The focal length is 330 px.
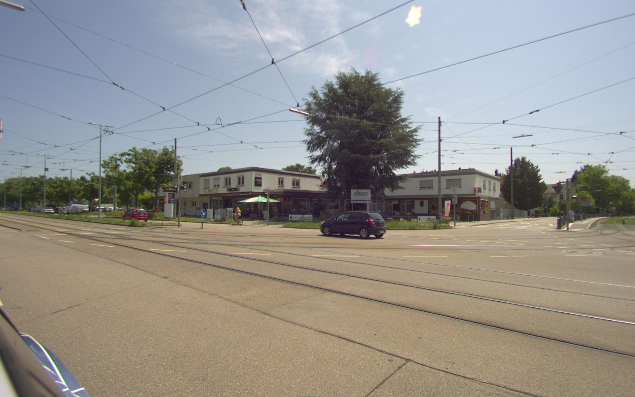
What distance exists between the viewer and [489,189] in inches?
2012

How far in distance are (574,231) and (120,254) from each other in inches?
1231

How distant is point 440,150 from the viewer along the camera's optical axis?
36.5m

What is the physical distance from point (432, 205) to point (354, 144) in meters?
20.4

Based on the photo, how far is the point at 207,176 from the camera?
5176 cm

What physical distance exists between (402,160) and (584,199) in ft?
100

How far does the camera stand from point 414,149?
120 feet

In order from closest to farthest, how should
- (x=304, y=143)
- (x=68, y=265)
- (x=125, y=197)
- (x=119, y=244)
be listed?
1. (x=68, y=265)
2. (x=119, y=244)
3. (x=304, y=143)
4. (x=125, y=197)

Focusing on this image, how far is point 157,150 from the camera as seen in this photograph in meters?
49.7

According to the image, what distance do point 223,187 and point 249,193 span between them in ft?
21.3

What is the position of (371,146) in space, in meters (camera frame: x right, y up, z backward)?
(6.68, 5.61, -37.19)

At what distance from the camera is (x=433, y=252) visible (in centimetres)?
1131

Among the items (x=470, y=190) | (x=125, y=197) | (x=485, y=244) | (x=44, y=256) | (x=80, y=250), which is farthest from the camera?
(x=125, y=197)

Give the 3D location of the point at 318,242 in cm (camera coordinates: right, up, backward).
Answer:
(27, -199, -1489)

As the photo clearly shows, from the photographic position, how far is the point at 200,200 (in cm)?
5696

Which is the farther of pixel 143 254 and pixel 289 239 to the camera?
pixel 289 239

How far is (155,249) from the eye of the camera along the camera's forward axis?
1198 centimetres

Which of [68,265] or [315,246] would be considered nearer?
[68,265]

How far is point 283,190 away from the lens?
43.2 metres

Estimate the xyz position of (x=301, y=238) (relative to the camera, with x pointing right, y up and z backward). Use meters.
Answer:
(-0.59, -2.10, -17.47)

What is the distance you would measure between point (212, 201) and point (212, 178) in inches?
225

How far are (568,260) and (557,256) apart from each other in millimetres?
708

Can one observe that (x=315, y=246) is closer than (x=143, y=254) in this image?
No
